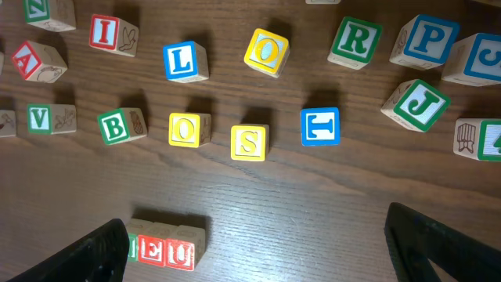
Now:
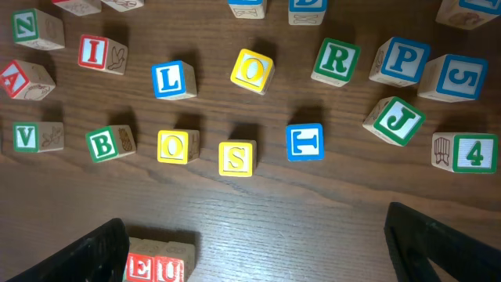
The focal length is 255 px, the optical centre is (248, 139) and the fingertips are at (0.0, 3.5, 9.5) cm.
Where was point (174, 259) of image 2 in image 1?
[185, 242]
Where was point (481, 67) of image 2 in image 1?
out of view
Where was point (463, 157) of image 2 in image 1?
[490, 144]
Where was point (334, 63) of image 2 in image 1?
[354, 43]
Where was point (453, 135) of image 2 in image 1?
[480, 121]
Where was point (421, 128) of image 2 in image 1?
[444, 113]
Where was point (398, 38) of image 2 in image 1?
[424, 16]
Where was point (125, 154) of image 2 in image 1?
[136, 137]
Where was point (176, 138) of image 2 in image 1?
[187, 121]
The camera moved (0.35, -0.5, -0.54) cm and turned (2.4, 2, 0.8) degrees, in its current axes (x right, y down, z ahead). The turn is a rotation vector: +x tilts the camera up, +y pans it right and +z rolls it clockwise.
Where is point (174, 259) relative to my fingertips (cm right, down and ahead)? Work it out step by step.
Match in image 1: (185, 242)
Lens distortion: small
With the camera's turn undone = (185, 242) rotated by (-2.4, -2, -0.8) degrees = (176, 257)
Parallax in x = 176 - 174 = 2 px, too small to triangulate
Depth ≈ 24.3 cm
Right of the camera = (x - centre x) · depth / focal length = (174 - 248) · 24.3 / 255 = -7.1 cm
Down from the camera = (y - centre y) · depth / focal length = (259 - 139) · 24.3 / 255 = 11.4 cm
From the fingertips = (right, down, depth) - fingertips = (-7.1, 11.4, 24.3) - (0.0, 3.5, 9.5) = (-7.1, 7.9, 14.8) cm
Is that point where the fingertips would close? no
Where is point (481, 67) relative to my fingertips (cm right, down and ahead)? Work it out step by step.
Match in image 1: out of view, so can't triangulate
Depth ≈ 18.8 cm
Right of the camera ≈ 17.4 cm
Down from the camera ≈ -5.4 cm
From the fingertips = (right, down, depth) - fingertips = (17.4, -5.4, 18.8) - (0.0, 3.5, 9.5) = (17.4, -8.9, 9.3) cm
Is that point where the fingertips would close? no
